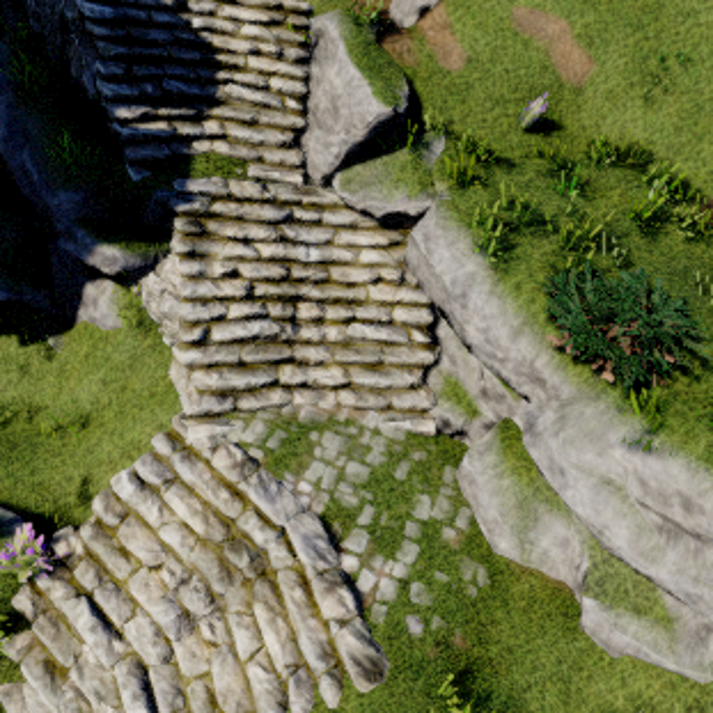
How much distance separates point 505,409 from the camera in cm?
1080

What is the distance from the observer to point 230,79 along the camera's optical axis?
39.9 feet

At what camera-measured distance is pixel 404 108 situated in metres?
11.4

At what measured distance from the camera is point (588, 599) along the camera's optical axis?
8.87 m

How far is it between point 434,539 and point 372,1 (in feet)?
29.5

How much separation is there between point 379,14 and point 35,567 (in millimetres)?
10265

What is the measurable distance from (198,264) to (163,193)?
1.27m

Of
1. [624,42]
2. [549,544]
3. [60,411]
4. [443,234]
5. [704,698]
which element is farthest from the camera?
[624,42]

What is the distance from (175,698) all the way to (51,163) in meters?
7.43

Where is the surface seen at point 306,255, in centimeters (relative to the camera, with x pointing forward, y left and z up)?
(1166, 75, 165)

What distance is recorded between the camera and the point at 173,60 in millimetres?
11884

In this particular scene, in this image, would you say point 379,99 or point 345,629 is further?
point 379,99

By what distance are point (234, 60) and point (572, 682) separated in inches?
411

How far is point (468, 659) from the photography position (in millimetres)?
8981

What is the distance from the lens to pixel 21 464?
36.3 feet

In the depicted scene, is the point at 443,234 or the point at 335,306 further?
the point at 335,306

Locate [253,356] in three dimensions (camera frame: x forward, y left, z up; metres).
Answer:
(10.86, 1.42, 0.07)

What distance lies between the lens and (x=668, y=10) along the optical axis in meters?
13.1

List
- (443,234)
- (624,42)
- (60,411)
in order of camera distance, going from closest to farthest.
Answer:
(443,234) → (60,411) → (624,42)

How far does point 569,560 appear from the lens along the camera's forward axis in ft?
31.5

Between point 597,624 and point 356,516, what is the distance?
3.21m

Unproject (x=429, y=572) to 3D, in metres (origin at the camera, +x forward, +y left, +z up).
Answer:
(9.64, -0.98, -2.65)
